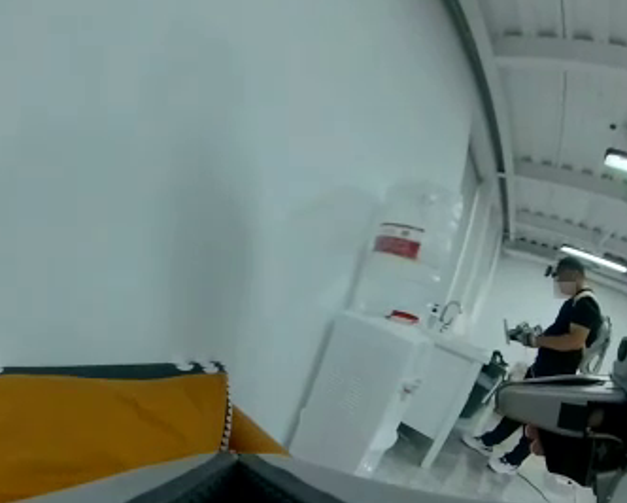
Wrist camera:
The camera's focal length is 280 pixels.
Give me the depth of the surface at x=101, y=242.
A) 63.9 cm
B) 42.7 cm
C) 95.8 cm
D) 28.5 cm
B)
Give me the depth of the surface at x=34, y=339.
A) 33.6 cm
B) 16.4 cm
A)
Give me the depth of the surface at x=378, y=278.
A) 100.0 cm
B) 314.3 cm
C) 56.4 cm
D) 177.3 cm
A)
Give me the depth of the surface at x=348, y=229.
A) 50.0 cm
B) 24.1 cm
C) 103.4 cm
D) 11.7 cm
C)
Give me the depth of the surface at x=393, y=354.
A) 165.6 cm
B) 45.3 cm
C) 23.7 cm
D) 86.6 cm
D)
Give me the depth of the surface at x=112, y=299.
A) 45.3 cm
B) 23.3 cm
A)
